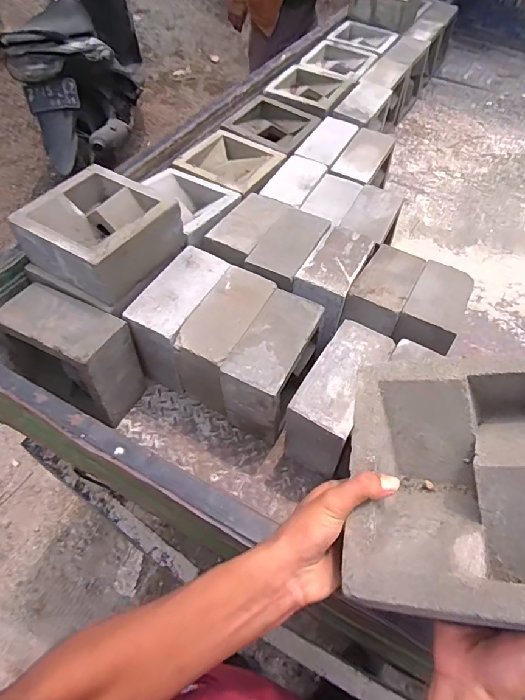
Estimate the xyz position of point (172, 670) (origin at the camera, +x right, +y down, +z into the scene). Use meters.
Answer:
(-0.070, 0.254, 0.368)

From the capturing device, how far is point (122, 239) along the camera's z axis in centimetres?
71.4

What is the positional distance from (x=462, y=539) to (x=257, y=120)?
3.802 ft

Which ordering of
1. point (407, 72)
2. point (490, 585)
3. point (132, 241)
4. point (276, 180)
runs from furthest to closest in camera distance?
point (407, 72), point (276, 180), point (132, 241), point (490, 585)

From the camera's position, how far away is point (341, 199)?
980 millimetres

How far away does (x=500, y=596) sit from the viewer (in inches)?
11.43

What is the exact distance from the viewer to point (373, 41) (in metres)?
1.470

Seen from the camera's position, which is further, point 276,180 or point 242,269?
point 276,180

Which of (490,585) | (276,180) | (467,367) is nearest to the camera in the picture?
(490,585)

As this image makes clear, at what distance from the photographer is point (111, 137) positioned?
1999 mm

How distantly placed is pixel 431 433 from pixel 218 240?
584 mm

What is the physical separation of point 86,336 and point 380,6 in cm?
148.9

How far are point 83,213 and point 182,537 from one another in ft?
2.066

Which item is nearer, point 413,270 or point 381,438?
point 381,438

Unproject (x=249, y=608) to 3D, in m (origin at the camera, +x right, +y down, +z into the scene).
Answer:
(-0.009, 0.203, 0.360)

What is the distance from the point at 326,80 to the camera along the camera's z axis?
4.259 ft

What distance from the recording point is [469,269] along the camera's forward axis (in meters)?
1.132

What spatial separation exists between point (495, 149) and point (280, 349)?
1205 millimetres

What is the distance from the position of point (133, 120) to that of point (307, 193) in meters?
1.829

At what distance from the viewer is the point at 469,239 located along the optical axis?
1170 millimetres

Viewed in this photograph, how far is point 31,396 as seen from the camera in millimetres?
661

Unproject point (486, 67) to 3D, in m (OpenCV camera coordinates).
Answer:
(0.931, -1.170, 1.700)
